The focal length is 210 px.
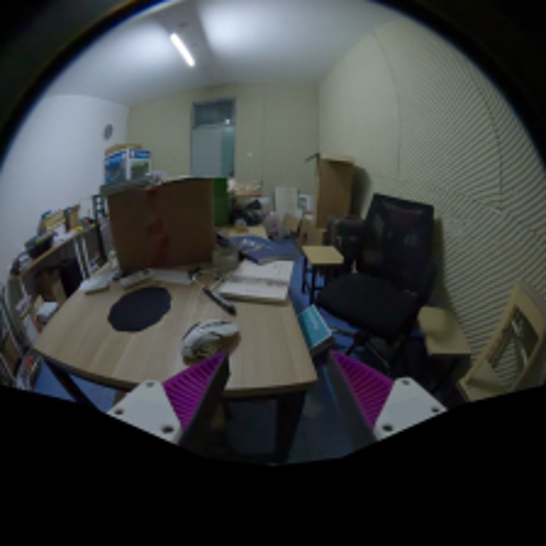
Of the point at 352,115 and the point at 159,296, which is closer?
the point at 159,296

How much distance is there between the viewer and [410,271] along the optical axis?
1.10 metres

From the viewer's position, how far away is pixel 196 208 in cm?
68.1

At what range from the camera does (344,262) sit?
1371 millimetres

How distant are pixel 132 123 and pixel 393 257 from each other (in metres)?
5.01

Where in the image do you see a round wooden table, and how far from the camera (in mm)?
(257, 354), 370 mm

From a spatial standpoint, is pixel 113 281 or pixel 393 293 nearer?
pixel 113 281

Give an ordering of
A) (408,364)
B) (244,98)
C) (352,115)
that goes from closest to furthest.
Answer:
(408,364) < (352,115) < (244,98)

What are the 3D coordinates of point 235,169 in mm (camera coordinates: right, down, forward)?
(-699, -1893, 3556)

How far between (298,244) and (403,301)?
208.6 centimetres

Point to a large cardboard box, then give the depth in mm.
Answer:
[162,225], 671 mm

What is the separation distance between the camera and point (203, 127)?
10.339ft

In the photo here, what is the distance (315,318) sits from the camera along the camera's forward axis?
1.34 m

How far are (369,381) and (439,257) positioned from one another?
1.38m

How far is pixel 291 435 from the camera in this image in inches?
18.19

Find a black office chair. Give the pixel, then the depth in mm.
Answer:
[386,264], 1214 mm

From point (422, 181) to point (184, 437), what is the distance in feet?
5.45

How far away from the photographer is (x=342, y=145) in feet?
7.95

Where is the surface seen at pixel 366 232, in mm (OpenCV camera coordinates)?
(620, -264, 1304)

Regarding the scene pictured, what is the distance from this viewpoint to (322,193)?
209.8cm
